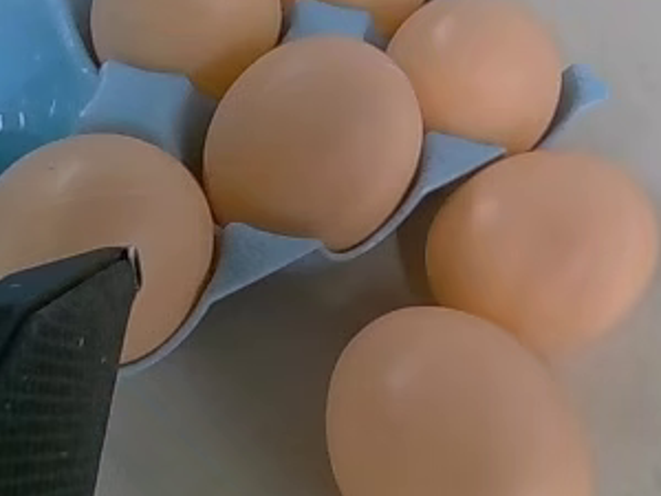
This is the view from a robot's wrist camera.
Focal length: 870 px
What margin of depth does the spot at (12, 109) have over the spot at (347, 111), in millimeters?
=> With the spot at (347, 111) set to zero depth, the spot at (12, 109) sits at 39mm.
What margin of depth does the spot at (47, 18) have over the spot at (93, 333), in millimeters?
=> With the spot at (93, 333) set to zero depth, the spot at (47, 18) sits at 103mm.
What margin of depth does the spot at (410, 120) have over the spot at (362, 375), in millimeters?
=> With the spot at (362, 375) set to zero depth, the spot at (410, 120) sits at 23mm.
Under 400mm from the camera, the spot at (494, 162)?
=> yes
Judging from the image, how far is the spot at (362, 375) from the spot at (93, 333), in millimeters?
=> The spot at (93, 333) lies at a distance from the spot at (362, 375) of about 65mm.
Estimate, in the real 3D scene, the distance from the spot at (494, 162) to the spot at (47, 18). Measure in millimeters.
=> The actual distance between the spot at (494, 162) and the spot at (47, 18) is close to 103mm.
